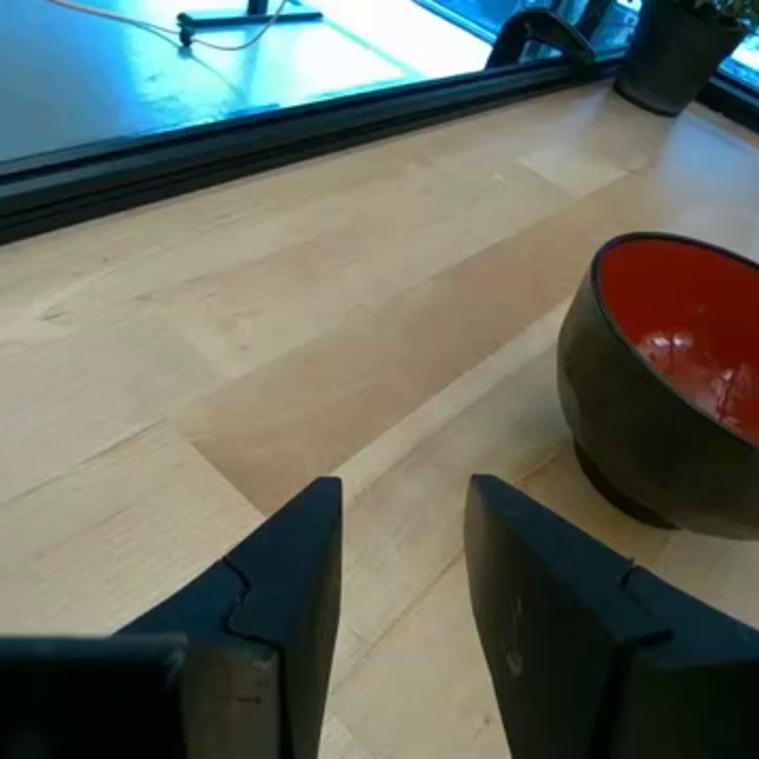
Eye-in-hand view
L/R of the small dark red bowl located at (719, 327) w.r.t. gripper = Right.
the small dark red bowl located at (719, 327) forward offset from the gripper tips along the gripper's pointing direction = 16 centimeters.
